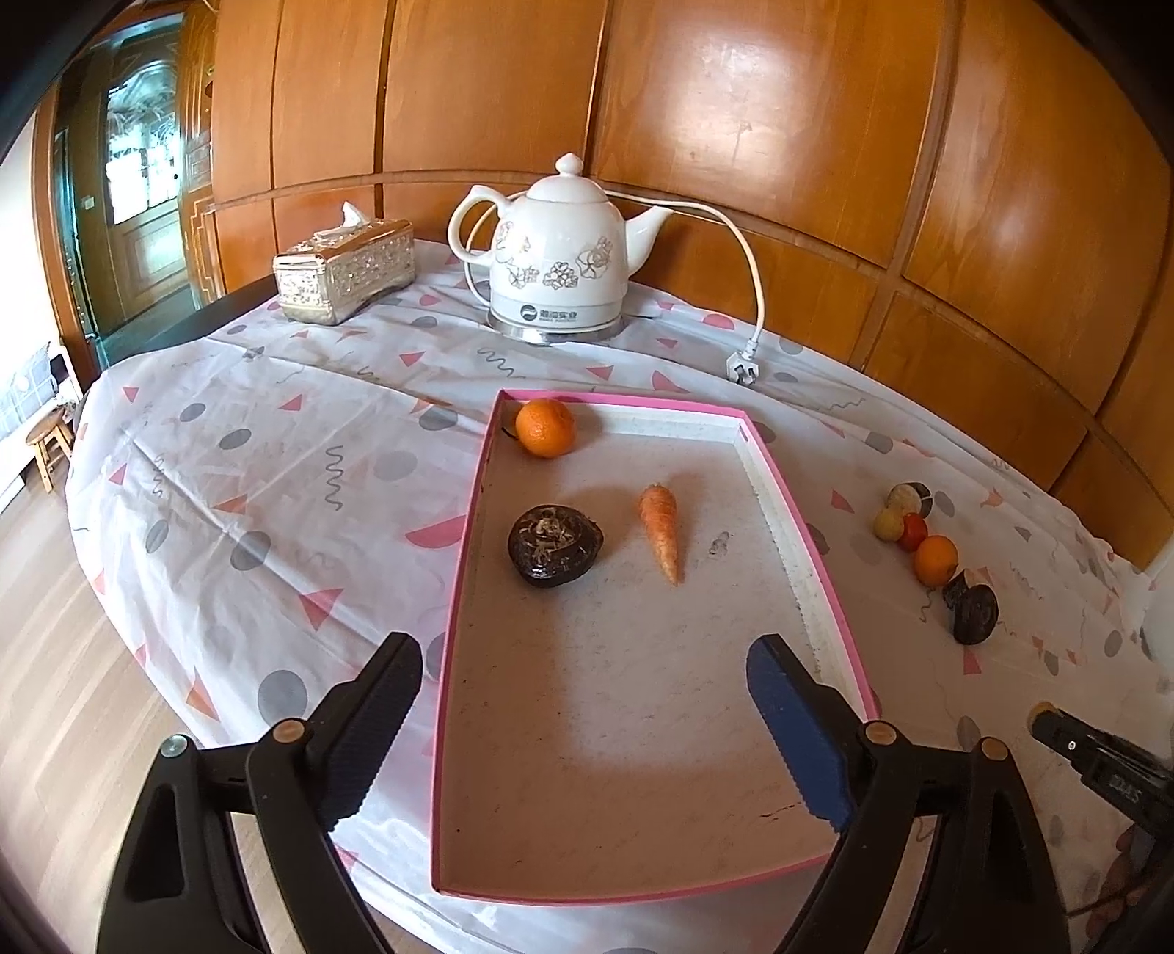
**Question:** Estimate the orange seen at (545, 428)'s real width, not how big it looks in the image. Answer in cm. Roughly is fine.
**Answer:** 4 cm

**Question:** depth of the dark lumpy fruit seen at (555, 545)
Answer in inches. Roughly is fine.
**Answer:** 9 in

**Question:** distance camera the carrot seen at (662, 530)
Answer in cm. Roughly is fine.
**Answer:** 25 cm

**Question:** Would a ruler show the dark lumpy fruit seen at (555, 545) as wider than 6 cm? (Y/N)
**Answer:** N

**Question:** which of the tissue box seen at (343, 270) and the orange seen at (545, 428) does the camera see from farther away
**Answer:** the tissue box

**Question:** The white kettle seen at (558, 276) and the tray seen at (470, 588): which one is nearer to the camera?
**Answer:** the tray

